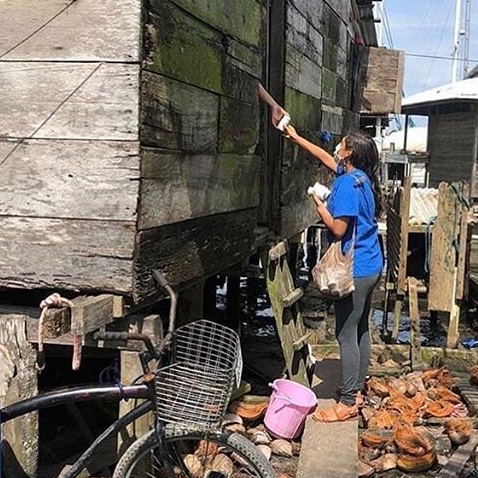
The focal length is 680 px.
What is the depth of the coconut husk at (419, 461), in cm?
461.3
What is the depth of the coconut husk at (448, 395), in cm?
593.8
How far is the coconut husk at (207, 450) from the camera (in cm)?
367.3
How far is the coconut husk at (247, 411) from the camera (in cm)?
514.8
